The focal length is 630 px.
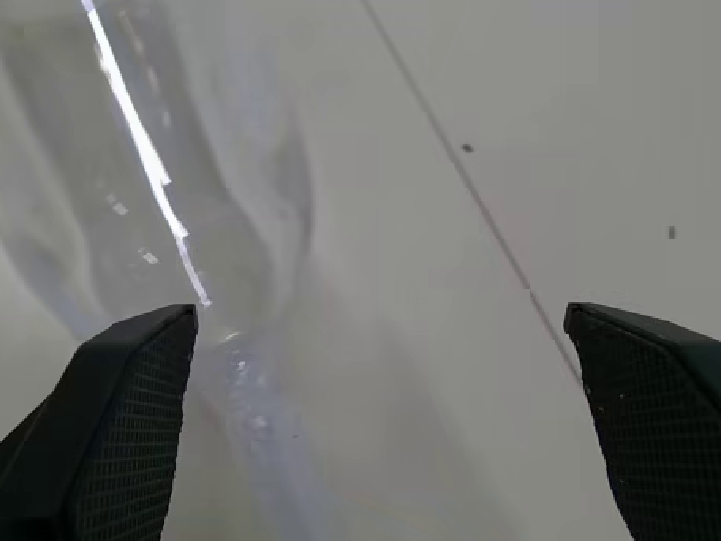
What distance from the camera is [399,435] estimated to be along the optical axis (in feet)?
0.563

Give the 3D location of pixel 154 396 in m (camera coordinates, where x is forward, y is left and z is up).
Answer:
(0.079, 0.027, -0.016)

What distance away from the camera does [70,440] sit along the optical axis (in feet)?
0.199

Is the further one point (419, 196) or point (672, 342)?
point (419, 196)

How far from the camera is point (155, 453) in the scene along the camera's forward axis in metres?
0.079

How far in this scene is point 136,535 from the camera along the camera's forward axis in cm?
7.1

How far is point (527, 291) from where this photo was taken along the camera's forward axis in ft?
0.722

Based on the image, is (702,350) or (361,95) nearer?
(702,350)

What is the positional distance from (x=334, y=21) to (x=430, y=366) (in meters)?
0.122

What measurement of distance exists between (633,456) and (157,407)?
0.063 metres

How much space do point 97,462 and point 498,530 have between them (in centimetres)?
13.9

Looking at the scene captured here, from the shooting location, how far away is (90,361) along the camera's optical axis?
73 millimetres

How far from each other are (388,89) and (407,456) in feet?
0.402

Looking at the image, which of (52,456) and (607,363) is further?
(607,363)

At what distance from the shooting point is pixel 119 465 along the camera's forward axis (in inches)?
2.61

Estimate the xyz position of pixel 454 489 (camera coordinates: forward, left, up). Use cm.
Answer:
(17.3, -2.5, -6.0)

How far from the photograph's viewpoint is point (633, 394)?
85 mm
